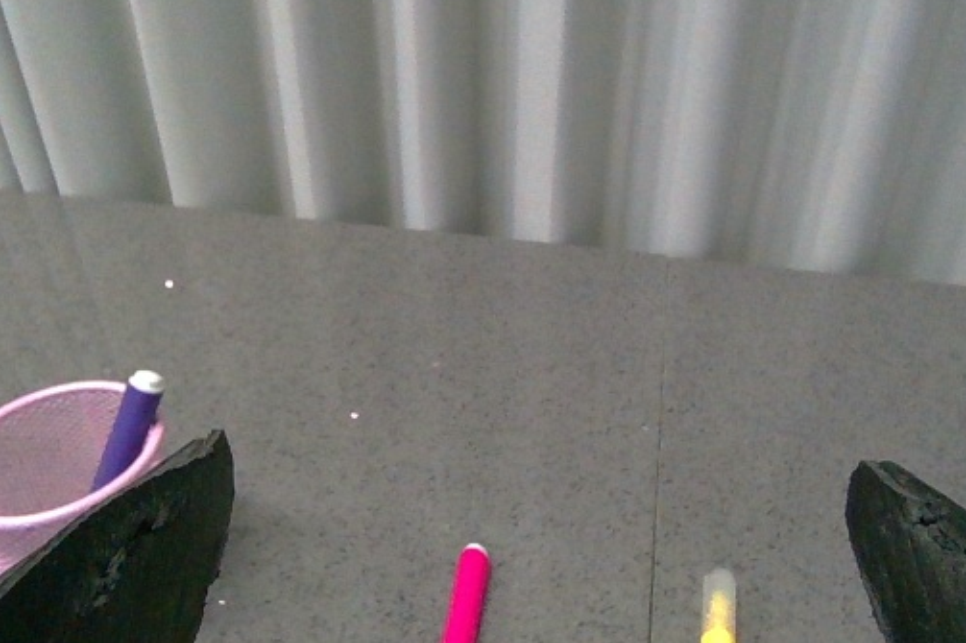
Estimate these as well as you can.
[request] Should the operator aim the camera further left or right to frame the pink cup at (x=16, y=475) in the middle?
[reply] Left.
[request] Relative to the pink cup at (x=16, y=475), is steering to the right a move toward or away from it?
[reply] Away from.
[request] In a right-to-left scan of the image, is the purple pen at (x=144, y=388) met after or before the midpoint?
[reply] After.
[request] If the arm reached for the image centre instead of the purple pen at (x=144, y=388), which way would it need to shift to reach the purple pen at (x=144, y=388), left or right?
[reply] Left.
